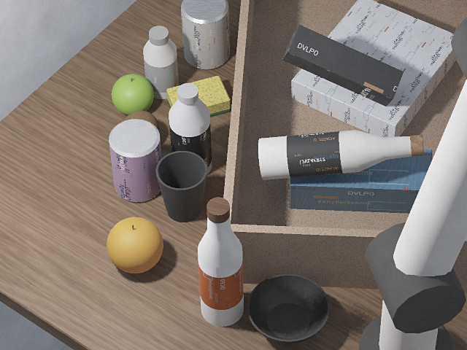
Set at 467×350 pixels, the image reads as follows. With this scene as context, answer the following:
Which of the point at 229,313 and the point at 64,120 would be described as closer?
the point at 229,313

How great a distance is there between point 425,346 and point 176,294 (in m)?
0.375

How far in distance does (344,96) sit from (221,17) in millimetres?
226

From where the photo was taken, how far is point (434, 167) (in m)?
1.923

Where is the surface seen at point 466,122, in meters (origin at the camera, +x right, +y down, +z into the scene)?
(0.264, -0.060, 1.845)

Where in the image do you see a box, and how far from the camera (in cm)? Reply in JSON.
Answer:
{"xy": [392, 48], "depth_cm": 254.6}

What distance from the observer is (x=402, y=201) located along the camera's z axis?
236.1 centimetres

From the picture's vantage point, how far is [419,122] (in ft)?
8.210

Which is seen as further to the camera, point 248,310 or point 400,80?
point 400,80

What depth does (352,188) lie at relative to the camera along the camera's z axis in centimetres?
233.7

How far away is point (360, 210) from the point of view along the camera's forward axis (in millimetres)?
2390

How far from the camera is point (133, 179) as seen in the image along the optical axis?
2.371 metres

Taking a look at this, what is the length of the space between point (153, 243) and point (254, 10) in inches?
21.45

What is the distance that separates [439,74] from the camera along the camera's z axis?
99.86 inches

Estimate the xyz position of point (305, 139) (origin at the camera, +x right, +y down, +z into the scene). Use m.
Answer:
(0.102, -0.050, 2.307)

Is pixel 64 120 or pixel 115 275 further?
pixel 64 120

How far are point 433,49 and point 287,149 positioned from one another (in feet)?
1.225

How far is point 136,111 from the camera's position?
2.464 meters
